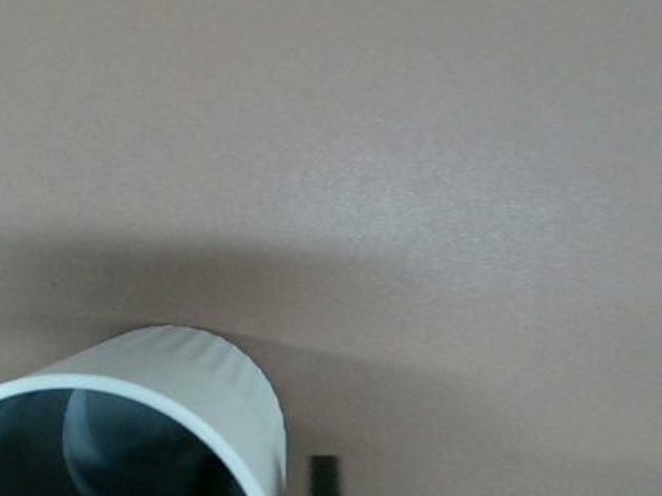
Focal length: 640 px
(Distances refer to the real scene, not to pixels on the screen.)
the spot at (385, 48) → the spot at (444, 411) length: 12 cm
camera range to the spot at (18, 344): 20 cm
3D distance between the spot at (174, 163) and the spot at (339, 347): 8 cm
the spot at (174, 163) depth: 20 cm
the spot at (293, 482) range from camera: 20 cm
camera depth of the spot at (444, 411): 21 cm
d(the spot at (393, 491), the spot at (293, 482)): 3 cm
